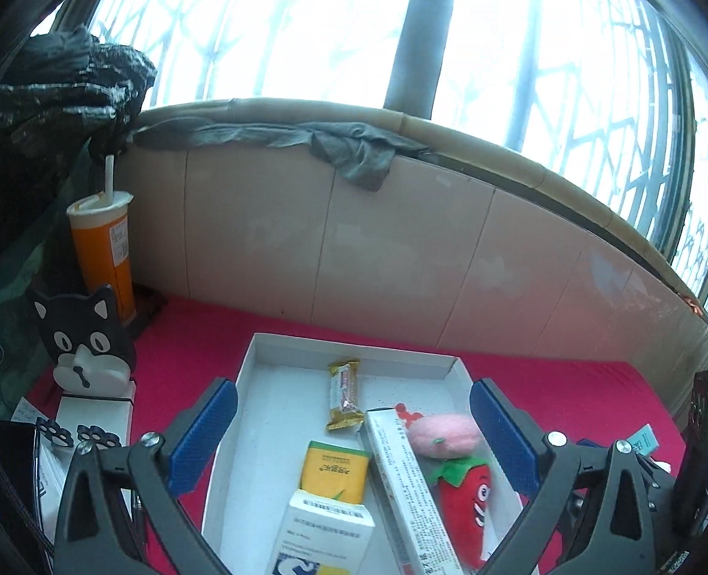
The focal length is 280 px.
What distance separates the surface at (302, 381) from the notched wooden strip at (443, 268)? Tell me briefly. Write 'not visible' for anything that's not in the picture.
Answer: not visible
Depth estimate for the long white printed box, please. Tell me briefly. Write 'not visible' for anything that's not in the picture.
Answer: Somewhere near 0.167 metres.
Point to a white barcode-printed box, then give the depth in metres. Write 'not visible' for anything that's not in the picture.
Answer: (325, 534), 0.107 metres
How far off is the shallow white cardboard tray at (357, 351) from whoever took this picture? Tell me briefly. Write 'not visible' for anything that's not in the picture.
Answer: 0.314 metres or so.
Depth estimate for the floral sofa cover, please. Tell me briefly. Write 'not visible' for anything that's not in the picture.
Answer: not visible
